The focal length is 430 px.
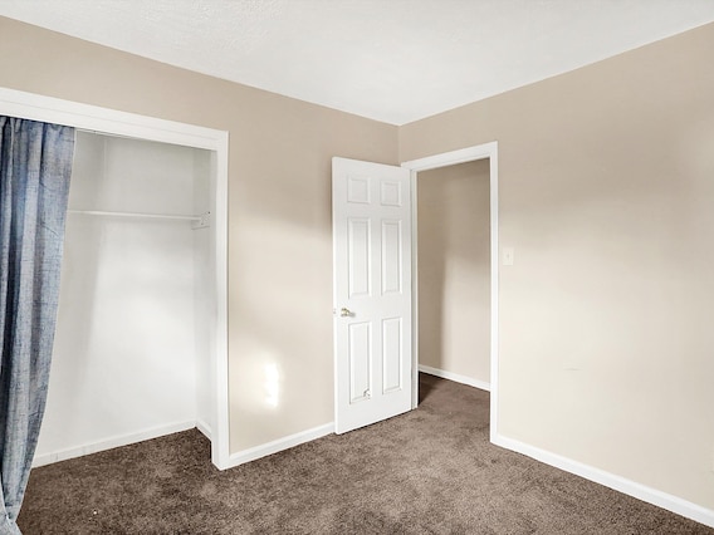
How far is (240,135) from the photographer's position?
9.54 ft

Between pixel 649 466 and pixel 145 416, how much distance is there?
11.1 ft

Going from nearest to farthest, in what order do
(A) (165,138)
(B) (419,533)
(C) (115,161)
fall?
(B) (419,533)
(A) (165,138)
(C) (115,161)

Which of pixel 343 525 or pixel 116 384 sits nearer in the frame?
pixel 343 525

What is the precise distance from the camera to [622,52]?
2.58m

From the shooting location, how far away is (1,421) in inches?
84.8

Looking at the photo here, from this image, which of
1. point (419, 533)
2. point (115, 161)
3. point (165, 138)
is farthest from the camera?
point (115, 161)

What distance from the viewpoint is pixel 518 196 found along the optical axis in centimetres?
309

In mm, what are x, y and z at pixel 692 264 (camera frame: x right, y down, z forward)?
(1776, -17, 2362)

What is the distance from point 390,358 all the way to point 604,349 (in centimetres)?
160

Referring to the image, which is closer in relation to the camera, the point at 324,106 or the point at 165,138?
the point at 165,138

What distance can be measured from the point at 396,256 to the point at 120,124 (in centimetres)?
225

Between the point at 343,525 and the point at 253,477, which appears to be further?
the point at 253,477

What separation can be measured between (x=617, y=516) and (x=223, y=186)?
2967 millimetres

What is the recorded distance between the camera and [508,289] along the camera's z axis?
3148 mm

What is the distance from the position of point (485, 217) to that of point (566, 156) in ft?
5.69

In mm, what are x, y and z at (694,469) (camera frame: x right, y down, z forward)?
(1783, 1067, 2354)

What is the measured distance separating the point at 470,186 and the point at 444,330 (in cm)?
164

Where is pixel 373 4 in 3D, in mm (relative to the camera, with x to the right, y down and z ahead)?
(78, -1242, 2043)

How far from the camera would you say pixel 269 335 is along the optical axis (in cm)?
306

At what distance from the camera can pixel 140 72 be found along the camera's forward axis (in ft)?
8.19

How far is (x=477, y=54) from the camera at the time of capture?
8.49ft

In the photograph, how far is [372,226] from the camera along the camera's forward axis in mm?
3548
